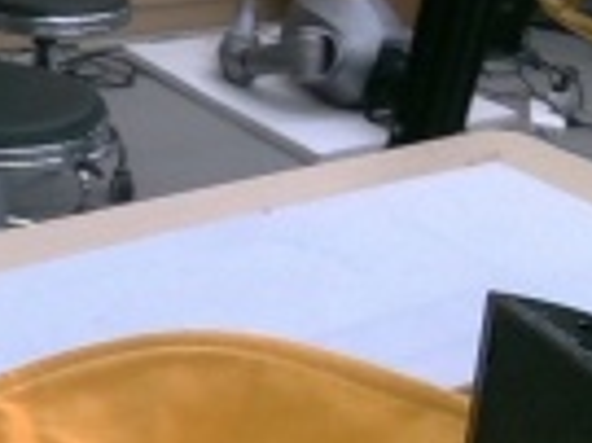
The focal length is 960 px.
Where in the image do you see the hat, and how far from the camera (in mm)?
[230,418], 242 mm

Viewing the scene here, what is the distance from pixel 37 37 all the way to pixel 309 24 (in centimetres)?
108.2

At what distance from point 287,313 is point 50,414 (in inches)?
9.34

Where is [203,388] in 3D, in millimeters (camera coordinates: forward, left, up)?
(243, 24, -43)

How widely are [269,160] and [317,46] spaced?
366mm

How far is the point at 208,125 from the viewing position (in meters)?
2.553

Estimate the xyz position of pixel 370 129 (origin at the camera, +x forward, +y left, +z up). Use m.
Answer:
(2.530, -0.169, 0.227)

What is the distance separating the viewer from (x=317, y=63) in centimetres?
258.2

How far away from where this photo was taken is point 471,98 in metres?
1.595

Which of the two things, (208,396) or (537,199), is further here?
(537,199)

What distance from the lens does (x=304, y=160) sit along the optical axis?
93.95 inches

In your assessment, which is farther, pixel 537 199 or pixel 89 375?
pixel 537 199

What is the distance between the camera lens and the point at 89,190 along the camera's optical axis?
6.553ft

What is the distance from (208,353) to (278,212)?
0.322 m

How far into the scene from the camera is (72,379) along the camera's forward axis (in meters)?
0.241

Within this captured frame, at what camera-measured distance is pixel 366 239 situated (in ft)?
1.818

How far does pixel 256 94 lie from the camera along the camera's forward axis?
269.2cm

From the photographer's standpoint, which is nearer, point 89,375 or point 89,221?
point 89,375
